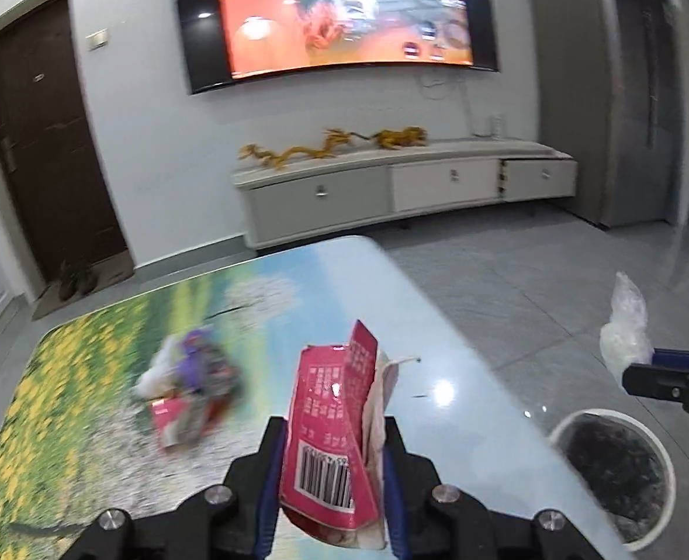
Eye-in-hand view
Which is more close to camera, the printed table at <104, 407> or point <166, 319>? the printed table at <104, 407>
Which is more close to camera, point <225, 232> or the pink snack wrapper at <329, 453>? the pink snack wrapper at <329, 453>
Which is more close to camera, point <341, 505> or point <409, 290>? point <341, 505>
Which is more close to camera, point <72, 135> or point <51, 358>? point <51, 358>
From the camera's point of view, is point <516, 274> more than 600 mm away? yes
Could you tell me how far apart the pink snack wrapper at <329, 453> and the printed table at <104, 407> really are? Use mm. about 338 mm
